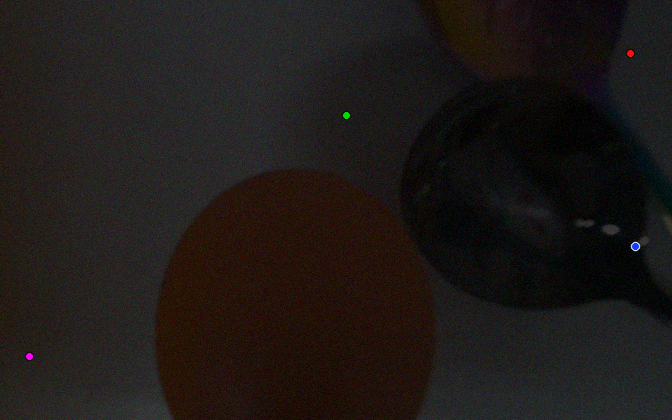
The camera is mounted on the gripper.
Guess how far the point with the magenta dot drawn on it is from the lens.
11.5 cm.

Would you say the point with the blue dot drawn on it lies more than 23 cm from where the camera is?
Nope.

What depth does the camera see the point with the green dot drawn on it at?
11.3 cm.

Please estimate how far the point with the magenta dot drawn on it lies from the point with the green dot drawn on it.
8.3 cm.

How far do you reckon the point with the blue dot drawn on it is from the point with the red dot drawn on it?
3.6 cm.

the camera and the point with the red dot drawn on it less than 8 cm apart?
Nope.

